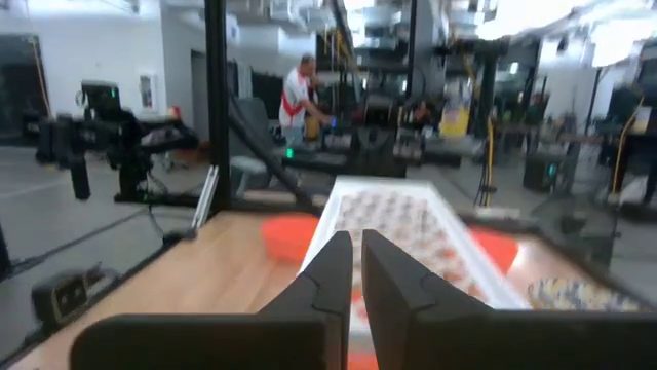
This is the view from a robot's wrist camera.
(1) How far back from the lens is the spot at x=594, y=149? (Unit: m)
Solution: about 4.306 metres
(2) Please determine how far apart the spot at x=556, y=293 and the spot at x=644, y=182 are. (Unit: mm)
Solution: about 4795 millimetres
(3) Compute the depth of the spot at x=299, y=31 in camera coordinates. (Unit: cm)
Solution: about 535.8 centimetres
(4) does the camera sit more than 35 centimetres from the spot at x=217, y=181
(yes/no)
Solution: yes
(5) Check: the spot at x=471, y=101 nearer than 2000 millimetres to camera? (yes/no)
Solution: yes
